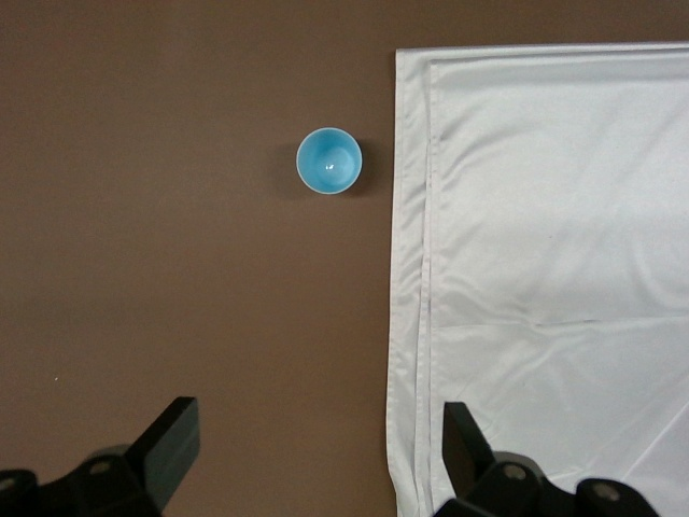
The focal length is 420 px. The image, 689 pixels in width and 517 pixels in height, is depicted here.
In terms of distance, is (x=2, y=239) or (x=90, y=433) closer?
(x=2, y=239)

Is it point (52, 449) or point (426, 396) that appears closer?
point (426, 396)

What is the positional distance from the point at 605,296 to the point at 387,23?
1.539 feet

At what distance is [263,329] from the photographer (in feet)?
1.990

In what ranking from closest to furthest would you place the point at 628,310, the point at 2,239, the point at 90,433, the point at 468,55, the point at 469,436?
the point at 469,436
the point at 468,55
the point at 628,310
the point at 2,239
the point at 90,433

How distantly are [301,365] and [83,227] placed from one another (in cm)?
37.4

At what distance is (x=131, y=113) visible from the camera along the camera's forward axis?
0.571 m

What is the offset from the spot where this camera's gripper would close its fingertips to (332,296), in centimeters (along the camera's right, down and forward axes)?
(-1.2, -1.5, 43.0)

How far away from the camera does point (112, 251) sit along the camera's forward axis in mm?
602

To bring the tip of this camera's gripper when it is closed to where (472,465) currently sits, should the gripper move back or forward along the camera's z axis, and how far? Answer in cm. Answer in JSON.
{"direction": "back", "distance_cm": 4.9}

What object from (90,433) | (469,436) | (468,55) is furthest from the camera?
(90,433)

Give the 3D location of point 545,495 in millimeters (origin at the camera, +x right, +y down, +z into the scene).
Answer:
(48, 57, 100)

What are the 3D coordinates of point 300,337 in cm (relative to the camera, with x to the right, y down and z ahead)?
(-6.8, 10.8, 60.5)

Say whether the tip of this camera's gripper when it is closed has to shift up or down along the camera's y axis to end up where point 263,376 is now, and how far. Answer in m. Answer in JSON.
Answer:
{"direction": "down", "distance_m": 0.106}

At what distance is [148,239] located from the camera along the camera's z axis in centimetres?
59.6

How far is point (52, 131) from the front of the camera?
0.581 metres

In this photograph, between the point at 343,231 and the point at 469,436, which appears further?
the point at 343,231

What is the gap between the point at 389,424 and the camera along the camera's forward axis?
2.018 ft

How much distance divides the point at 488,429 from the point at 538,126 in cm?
42.9

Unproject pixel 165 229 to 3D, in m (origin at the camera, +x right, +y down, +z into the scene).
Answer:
(-0.260, -0.047, 0.593)

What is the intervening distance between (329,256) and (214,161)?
0.679ft

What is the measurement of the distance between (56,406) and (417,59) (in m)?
0.738

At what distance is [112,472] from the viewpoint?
0.339 ft

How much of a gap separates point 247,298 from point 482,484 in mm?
531

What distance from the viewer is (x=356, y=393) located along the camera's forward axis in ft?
2.011

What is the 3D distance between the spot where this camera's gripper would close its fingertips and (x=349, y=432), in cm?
49.7

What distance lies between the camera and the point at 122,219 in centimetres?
59.4
